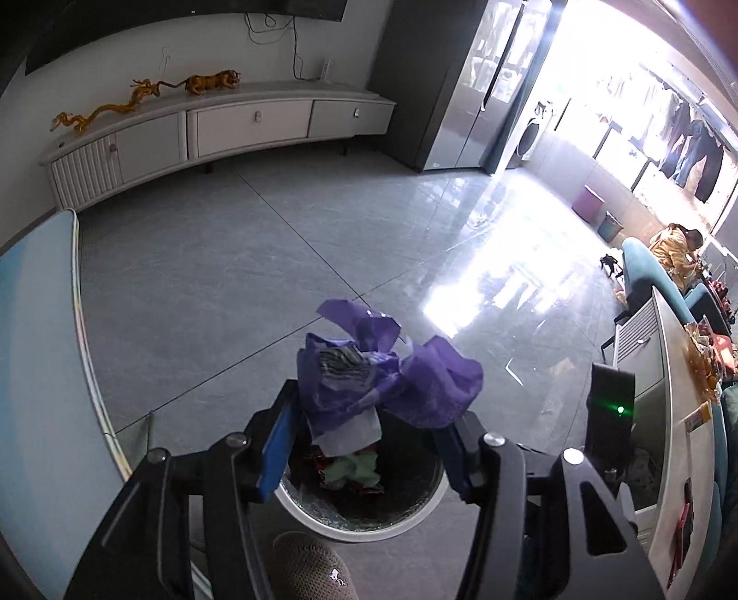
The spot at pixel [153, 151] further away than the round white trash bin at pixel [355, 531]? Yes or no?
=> yes
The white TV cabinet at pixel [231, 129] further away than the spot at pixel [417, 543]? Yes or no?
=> yes
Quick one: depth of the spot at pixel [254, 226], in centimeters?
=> 91.6cm
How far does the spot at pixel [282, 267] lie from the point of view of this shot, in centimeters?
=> 82.7cm
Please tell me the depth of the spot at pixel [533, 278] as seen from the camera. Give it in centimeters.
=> 119.2cm
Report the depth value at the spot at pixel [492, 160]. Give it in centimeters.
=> 197.8cm
